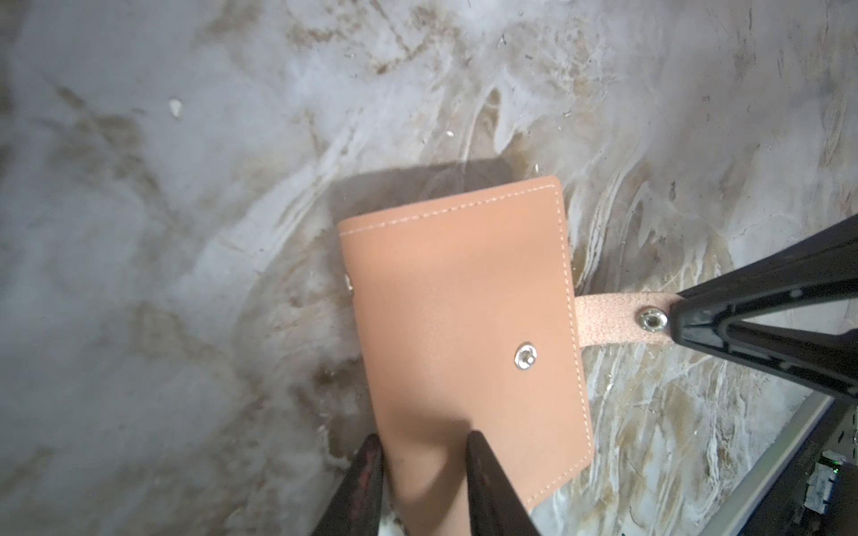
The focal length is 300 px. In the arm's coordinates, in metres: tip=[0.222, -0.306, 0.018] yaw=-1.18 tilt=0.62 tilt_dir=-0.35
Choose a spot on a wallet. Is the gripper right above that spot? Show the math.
Wallet: pixel (475, 322)
Spot straight below the gripper: (424, 449)
Error right in the image ≈ 0.010 m
Error up in the image ≈ 0.038 m
Image right, in the arm's axes = (cos(yaw), sin(yaw)) = (cos(-1.18), sin(-1.18)) = (0.381, -0.925)
Image up, in the arm's axes = (-sin(yaw), cos(yaw)) = (0.925, 0.381)
Move = error right × image right + error up × image up = 0.010 × (0.381, -0.925) + 0.038 × (0.925, 0.381) = (0.039, 0.005) m
Target = tip + move = (0.222, -0.306) + (0.039, 0.005) = (0.261, -0.301) m
Length of the move = √(0.039² + 0.005²) = 0.039 m
Lined up (within 0.02 m)? 0.039 ≥ 0.02, so no
